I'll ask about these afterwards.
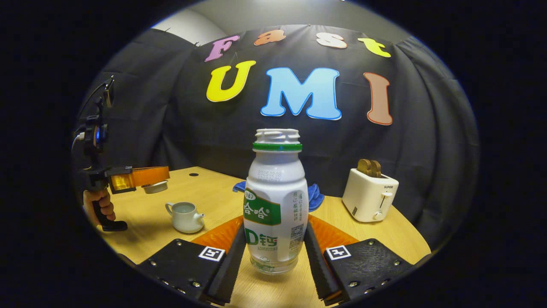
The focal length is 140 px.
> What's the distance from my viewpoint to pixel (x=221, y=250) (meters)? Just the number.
0.063
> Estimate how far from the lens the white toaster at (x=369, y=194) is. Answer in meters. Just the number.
0.308
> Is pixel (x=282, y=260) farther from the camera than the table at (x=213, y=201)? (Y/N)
N.
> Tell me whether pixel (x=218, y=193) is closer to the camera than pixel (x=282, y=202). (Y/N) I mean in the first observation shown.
N.
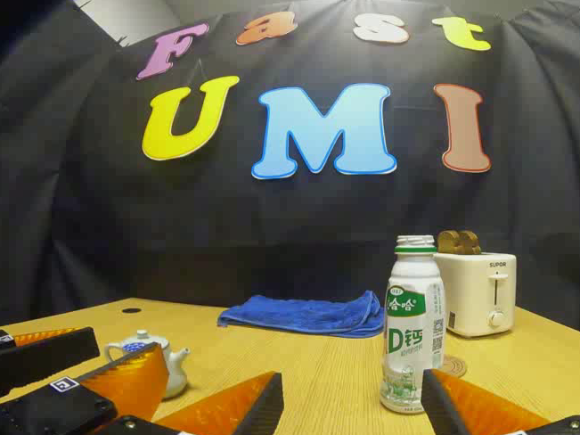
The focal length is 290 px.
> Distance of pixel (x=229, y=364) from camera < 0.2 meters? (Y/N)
N.
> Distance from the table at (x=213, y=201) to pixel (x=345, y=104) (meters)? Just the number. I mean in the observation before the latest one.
0.679
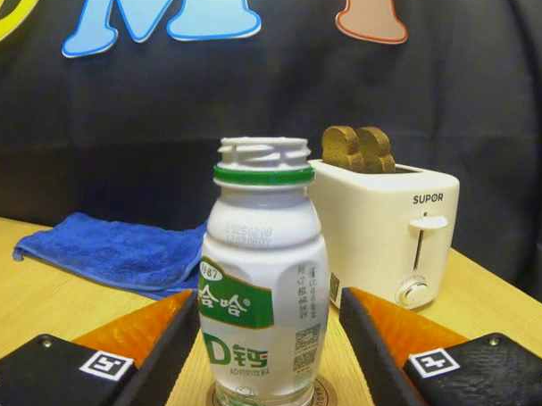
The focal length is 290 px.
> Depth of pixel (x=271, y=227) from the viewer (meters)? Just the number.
0.094
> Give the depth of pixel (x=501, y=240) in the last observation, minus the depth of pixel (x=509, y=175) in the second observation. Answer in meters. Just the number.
-0.153
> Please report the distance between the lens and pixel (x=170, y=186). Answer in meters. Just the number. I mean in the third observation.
0.442
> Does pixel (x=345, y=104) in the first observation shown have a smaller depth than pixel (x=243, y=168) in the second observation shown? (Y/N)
Y.
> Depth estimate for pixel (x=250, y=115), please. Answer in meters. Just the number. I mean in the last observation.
0.408
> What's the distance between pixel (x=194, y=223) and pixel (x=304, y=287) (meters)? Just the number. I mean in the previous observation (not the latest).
0.357
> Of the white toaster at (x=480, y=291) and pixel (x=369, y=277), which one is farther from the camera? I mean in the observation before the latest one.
pixel (x=369, y=277)
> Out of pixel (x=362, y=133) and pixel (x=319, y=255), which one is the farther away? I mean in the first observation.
pixel (x=362, y=133)
